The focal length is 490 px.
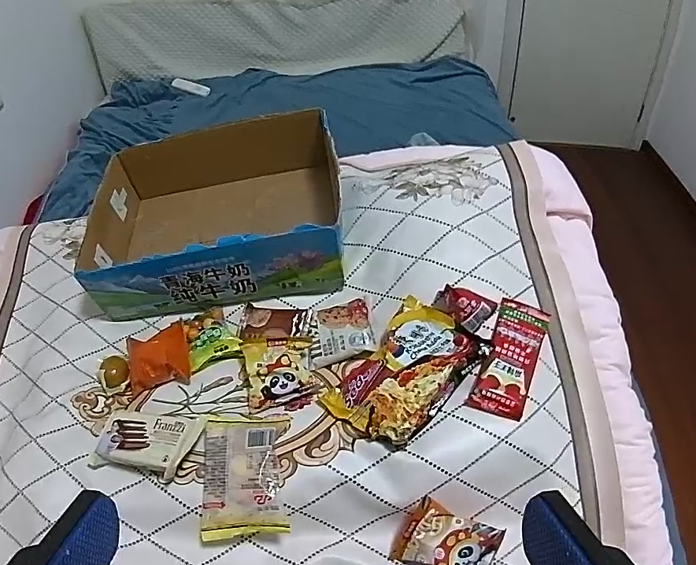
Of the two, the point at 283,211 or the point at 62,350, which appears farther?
the point at 283,211

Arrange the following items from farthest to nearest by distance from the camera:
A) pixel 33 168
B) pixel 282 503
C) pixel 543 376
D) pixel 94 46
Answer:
1. pixel 94 46
2. pixel 33 168
3. pixel 543 376
4. pixel 282 503

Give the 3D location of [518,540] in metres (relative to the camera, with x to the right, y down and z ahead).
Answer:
(0.182, 0.261, 0.432)

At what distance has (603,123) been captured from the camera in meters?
2.14

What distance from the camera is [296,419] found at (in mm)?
482

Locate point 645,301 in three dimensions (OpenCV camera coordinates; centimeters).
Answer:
(109.3, 3.4, 155.6)

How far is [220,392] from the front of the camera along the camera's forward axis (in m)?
0.53

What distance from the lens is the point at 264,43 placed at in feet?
5.60

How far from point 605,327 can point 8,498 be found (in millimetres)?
742

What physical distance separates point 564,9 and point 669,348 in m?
1.43

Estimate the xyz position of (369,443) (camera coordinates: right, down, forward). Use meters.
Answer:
(0.022, 0.157, 0.461)

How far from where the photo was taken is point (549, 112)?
210.8 centimetres

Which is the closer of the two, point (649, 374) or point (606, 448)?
point (606, 448)

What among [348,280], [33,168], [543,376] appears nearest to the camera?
[543,376]

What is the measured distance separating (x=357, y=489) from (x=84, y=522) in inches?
15.28

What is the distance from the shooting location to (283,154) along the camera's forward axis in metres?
0.73

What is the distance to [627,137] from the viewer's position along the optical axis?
219.9 cm

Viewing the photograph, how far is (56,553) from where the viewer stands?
0.08 meters

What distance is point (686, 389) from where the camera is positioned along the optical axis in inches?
51.74

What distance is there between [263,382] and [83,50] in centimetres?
176.4

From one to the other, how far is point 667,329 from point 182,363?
1636mm

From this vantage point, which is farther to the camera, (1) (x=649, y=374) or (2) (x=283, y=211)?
(1) (x=649, y=374)

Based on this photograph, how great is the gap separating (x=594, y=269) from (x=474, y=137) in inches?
35.10
